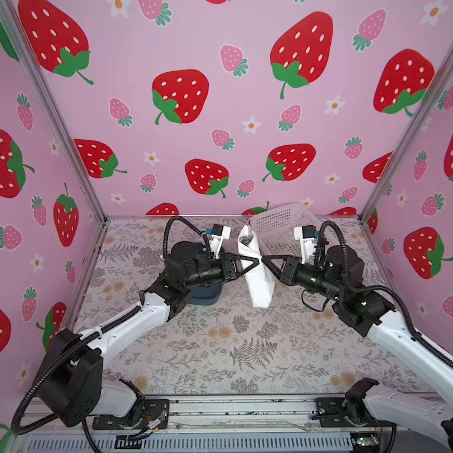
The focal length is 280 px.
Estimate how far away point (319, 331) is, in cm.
90.8
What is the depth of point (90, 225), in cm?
120.5
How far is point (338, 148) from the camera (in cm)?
103.7
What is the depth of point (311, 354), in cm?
86.2
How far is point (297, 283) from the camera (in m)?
0.65
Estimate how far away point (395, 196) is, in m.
1.07
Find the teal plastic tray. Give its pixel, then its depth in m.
(208, 295), 0.914 m
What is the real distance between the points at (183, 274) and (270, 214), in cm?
62.1
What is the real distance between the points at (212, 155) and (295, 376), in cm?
80.6
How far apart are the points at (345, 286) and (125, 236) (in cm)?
91.6
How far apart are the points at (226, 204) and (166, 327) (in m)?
0.59
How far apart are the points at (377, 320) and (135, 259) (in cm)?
86.8
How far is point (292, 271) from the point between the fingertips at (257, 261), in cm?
11.2
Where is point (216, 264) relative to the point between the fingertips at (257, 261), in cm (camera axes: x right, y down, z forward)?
-10.4, 0.4, -4.2
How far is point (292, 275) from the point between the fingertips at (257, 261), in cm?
11.3
